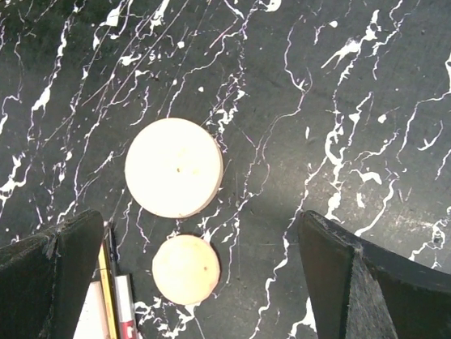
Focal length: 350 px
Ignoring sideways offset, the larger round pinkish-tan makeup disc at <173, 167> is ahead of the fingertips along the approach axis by 12 centimetres.
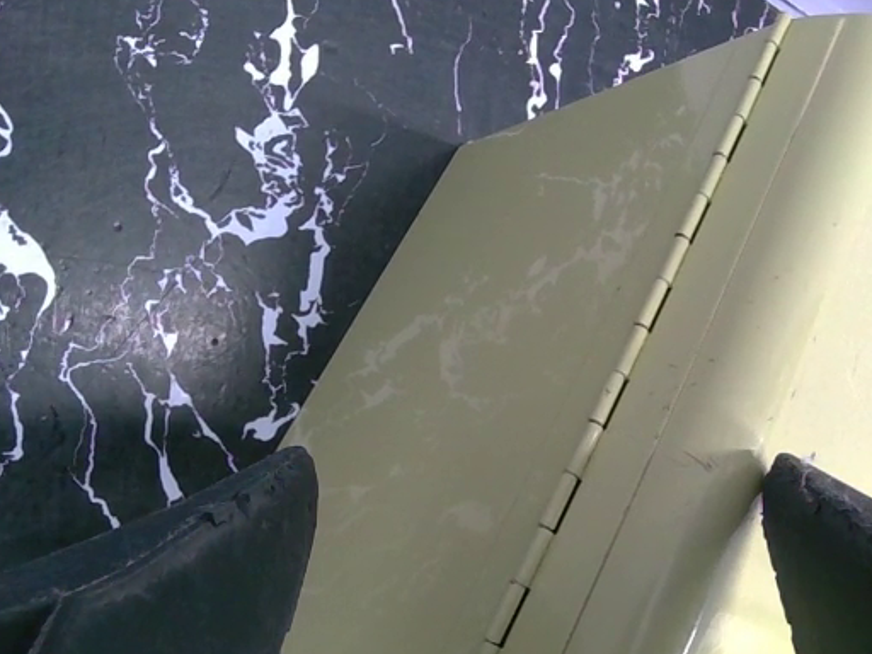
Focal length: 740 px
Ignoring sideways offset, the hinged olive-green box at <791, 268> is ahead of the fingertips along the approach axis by 4 centimetres.
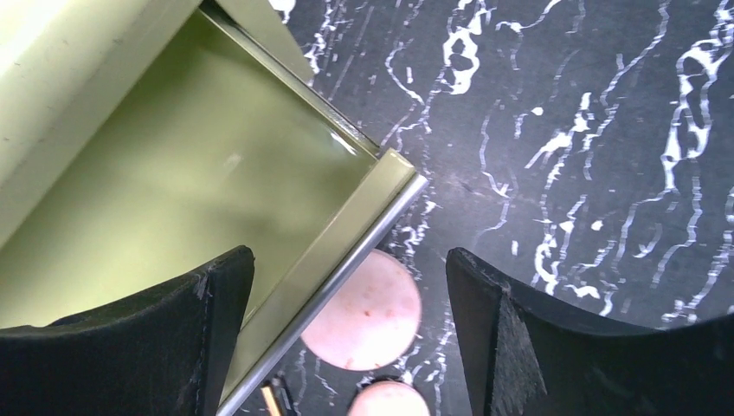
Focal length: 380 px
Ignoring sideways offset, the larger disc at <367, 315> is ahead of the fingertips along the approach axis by 3 centimetres.
